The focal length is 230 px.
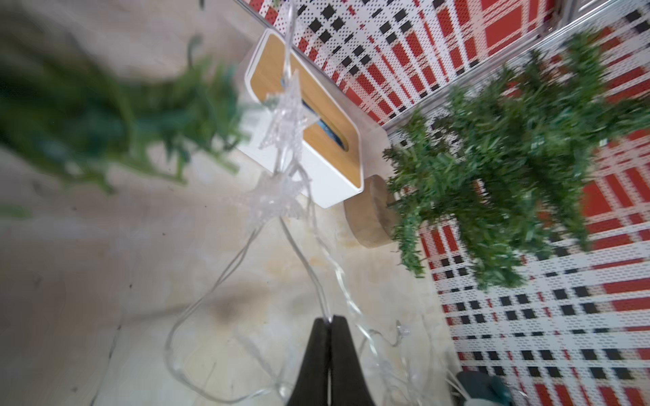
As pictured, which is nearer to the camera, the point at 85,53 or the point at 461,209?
the point at 85,53

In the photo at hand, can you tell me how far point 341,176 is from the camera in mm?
268

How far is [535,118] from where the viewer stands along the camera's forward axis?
8.77 inches

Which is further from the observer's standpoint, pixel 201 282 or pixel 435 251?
pixel 435 251

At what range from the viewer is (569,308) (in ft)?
1.599

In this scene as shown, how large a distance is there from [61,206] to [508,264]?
15.08 inches

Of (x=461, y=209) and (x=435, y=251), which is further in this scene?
(x=435, y=251)

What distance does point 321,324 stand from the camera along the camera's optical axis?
0.087 m

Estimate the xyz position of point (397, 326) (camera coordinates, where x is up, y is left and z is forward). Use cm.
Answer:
(-19.0, -11.1, 36.6)

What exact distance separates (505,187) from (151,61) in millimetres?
369

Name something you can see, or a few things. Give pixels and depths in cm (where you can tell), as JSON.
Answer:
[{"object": "white box", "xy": [330, 175], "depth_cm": 26.4}, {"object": "string light", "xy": [278, 201]}, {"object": "wooden lid", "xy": [267, 74], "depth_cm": 22.1}]

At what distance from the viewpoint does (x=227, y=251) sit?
193 mm

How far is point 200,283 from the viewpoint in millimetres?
168

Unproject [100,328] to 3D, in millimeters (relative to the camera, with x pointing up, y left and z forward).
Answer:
(-65, 123, 123)

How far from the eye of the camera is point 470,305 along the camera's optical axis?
1.958 ft

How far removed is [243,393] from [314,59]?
0.541m

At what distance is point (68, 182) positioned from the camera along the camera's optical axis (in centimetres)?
13.2
